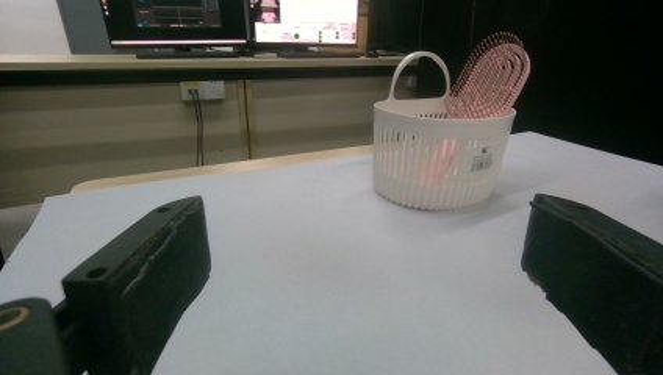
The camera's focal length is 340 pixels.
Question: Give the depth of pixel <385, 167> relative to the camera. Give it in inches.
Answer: 14.6 inches

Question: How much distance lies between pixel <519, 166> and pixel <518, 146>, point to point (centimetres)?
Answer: 10.7 centimetres

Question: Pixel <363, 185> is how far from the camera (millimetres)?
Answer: 416 millimetres

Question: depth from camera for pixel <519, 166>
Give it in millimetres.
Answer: 487 millimetres

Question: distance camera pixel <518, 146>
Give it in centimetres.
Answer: 57.5 centimetres

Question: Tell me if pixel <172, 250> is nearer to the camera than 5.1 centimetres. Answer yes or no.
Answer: No

